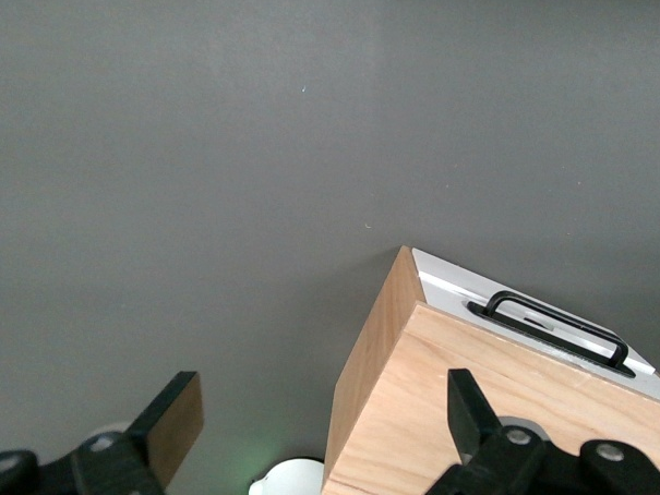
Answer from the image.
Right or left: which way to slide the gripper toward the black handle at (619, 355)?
Right, judging by the image.

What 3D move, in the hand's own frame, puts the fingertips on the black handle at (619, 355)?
It's 30.3cm right, 9.3cm down and 29.0cm forward in the gripper's frame.

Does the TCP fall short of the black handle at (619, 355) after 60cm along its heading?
No.

